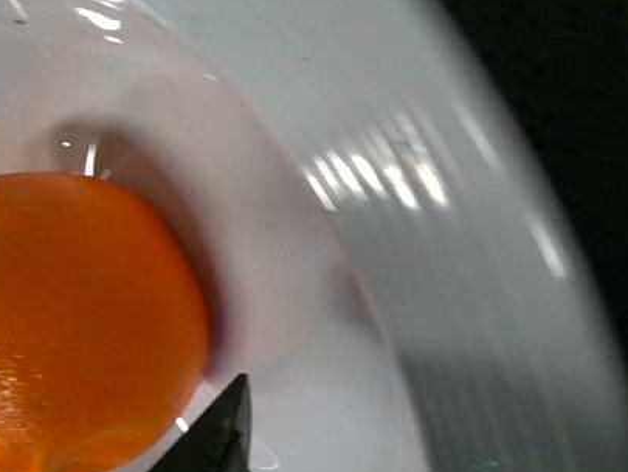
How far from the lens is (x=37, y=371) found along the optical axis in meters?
0.120

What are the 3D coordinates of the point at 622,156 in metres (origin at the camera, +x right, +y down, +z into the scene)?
(0.039, -0.010, 0.077)

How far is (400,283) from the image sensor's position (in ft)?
0.233

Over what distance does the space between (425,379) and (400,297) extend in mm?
11

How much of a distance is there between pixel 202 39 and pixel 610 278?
63mm

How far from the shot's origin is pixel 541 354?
0.064m

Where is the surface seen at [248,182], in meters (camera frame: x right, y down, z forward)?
(-0.013, -0.010, 0.122)

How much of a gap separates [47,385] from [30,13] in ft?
0.237

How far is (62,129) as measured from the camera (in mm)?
156

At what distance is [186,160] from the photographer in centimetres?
13.2

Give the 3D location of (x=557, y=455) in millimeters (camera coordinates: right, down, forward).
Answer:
(27, 24, 67)

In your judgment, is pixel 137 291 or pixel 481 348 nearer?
pixel 481 348

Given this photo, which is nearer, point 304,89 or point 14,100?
point 304,89

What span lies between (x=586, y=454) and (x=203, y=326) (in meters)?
0.100

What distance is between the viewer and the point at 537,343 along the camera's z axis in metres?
0.064

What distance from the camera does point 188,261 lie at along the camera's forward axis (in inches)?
5.82

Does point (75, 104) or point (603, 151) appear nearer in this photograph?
point (603, 151)

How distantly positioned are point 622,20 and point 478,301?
0.037 m

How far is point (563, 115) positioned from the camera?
3.15 inches

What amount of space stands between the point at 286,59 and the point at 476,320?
0.116ft

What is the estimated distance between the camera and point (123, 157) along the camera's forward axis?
0.147m
